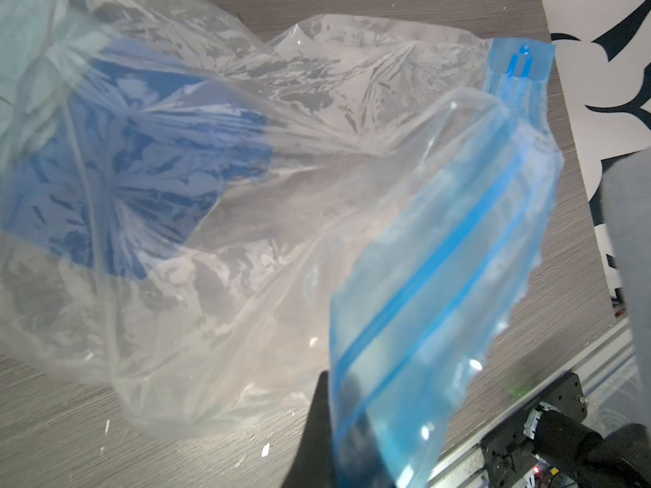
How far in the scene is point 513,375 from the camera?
39.0 centimetres

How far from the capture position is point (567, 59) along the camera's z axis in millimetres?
458

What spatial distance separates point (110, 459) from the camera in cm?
24.1

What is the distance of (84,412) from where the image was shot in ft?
0.772

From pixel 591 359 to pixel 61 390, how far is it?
690 millimetres

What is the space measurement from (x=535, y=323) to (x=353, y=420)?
0.459 meters

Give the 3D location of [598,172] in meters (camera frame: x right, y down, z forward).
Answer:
(0.490, -0.120, 0.472)

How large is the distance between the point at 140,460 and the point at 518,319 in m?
0.471

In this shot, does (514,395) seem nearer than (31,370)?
No

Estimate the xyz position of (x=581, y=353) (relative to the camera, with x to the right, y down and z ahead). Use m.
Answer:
(0.416, 0.167, 0.438)

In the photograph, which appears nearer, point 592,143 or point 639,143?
point 639,143

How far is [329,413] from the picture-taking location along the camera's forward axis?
75mm

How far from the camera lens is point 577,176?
0.448 meters

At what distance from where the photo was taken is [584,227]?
452mm

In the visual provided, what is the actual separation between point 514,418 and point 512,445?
32 mm

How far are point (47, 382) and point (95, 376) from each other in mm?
31

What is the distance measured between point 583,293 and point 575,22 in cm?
42.6

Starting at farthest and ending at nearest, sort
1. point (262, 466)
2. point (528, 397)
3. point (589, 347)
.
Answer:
point (589, 347) > point (528, 397) > point (262, 466)

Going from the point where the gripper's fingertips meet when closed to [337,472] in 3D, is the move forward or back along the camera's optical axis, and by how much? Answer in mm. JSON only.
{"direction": "back", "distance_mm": 38}

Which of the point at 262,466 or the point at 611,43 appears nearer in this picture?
the point at 262,466

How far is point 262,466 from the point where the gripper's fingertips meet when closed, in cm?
24.9

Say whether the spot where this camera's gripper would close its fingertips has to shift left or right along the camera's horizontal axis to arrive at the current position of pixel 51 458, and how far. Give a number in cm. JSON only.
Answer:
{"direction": "left", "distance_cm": 22.0}

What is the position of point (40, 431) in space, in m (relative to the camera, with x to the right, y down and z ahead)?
(-0.225, 0.138, 0.227)

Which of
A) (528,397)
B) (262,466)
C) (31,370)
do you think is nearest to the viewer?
(31,370)

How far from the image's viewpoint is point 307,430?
7.0 centimetres

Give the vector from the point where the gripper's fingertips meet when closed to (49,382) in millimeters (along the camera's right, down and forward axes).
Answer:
(-223, 56, 131)

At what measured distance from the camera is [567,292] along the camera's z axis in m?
0.432
